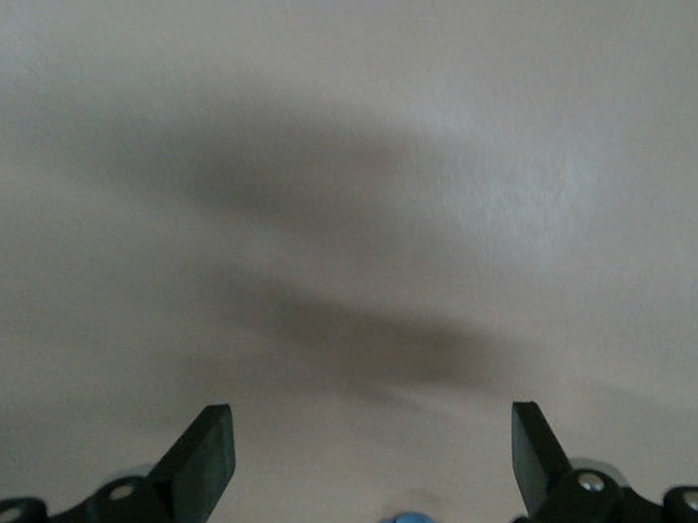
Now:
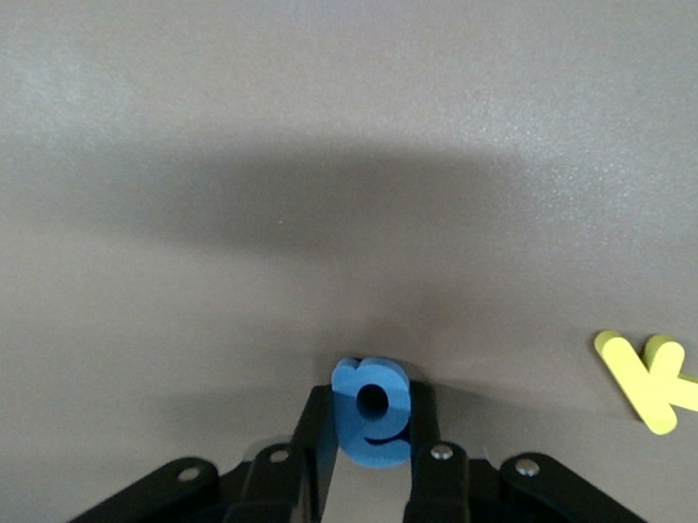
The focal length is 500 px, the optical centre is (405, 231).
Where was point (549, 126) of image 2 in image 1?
[554, 357]
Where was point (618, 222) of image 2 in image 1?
[589, 429]
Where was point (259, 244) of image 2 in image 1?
[328, 406]
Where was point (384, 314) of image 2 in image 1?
[412, 469]
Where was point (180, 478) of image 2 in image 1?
on the gripper
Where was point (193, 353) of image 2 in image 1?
[259, 478]
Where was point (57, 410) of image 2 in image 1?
hidden
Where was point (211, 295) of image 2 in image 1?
[282, 437]
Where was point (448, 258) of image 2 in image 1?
[467, 436]
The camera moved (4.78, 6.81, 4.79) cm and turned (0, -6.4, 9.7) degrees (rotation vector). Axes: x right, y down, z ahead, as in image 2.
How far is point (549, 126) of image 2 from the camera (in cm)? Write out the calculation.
In image 1: (554, 357)
Lens distortion: small
With the camera's turn undone = (554, 357) rotated by (0, 6.4, -9.7) degrees = (637, 330)
Parallax in y = 330 - 126 = 204 px
Pixels from centre = 330 - 231 = 99 px
Depth = (focal length × move down - pixels from centre × move ahead) / parallax = (500 × 6.81 - 99 × 4.79) / 204 = (3405 - 474.21) / 204 = 2930.79 / 204 = 14.4 cm
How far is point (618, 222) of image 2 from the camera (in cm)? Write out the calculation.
In image 1: (589, 429)
Lens distortion: small
With the camera's turn undone = (589, 429) rotated by (0, 6.4, -9.7) degrees = (688, 399)
Parallax in y = 399 - 222 = 177 px
Pixels from centre = 399 - 231 = 168 px
Depth = (focal length × move down - pixels from centre × move ahead) / parallax = (500 × 6.81 - 168 × 4.79) / 177 = (3405 - 804.72) / 177 = 2600.28 / 177 = 14.7 cm
